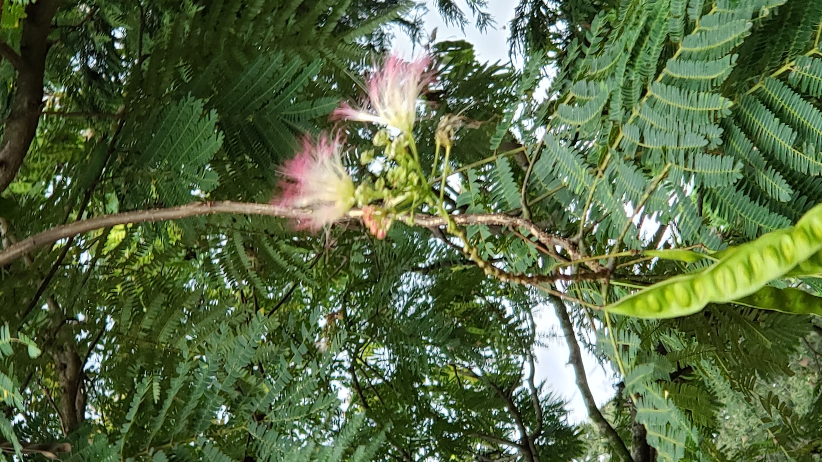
[request] How far from the camera would you say the green seed pod at column 738, row 268 is? Tell me briefly.
[reply] Approximately 532 mm.
[request] What depth does the camera see the pink powderpuff flower at column 392, row 93 at? Answer in a sentence.
[reply] The pink powderpuff flower at column 392, row 93 sits about 610 mm away.
[request] Let me know the depth of the point at column 719, row 45. Answer in a sentence.
[reply] It's roughly 587 mm from the lens.
[request] Range to the point at column 688, row 190? Tell me briefly.
[reply] About 610 mm.
[request] Using depth, how far is the point at column 719, row 45 from the point at column 688, row 190? Answer in a sentence.
[reply] My estimate is 79 mm.
